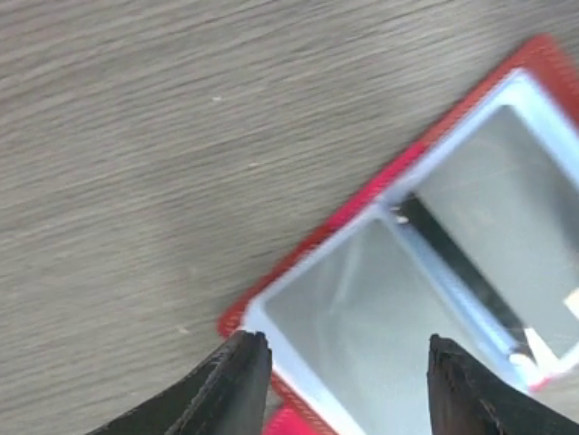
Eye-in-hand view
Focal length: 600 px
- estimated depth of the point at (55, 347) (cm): 23.1
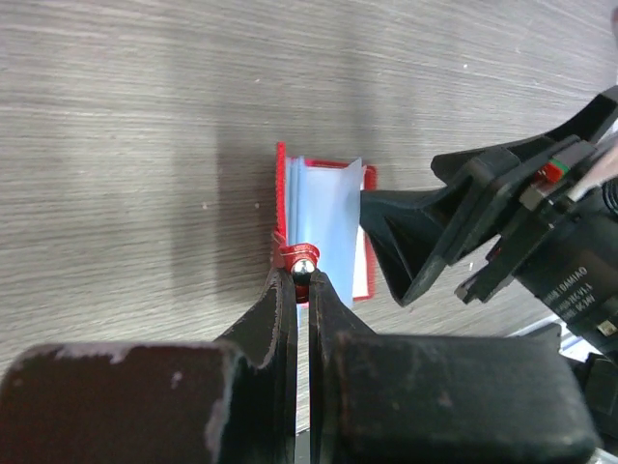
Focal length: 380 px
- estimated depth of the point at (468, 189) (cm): 15.1
